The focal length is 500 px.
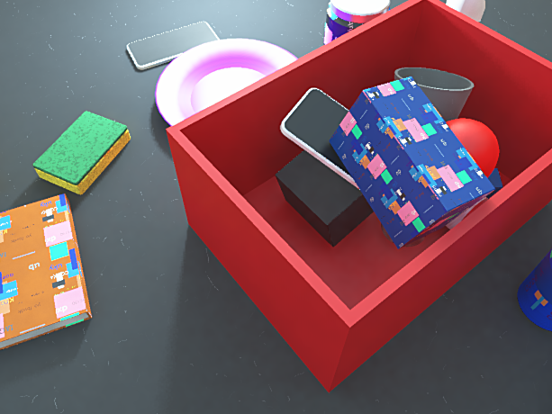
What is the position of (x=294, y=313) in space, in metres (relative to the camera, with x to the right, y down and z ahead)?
(0.016, 0.099, 0.467)

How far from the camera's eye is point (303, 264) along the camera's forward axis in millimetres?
404

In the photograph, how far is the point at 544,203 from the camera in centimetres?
62.9

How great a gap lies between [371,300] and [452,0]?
507 millimetres

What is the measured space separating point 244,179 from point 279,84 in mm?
137

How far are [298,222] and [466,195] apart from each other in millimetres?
245

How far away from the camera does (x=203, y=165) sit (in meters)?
0.463

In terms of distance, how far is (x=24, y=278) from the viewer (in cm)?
56.2

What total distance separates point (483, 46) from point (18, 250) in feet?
1.967

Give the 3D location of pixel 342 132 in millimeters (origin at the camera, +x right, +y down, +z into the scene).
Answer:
(65, -72, 488)

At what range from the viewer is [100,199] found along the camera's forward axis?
2.129 ft

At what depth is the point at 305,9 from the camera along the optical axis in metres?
0.899

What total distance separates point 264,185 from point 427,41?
0.284 metres

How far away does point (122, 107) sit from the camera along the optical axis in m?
0.749

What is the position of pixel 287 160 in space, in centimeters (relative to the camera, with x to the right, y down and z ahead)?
(1.6, -6.2, 66.5)

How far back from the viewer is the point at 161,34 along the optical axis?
84.2cm

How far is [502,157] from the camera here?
25.97 inches

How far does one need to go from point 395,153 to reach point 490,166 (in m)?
0.162
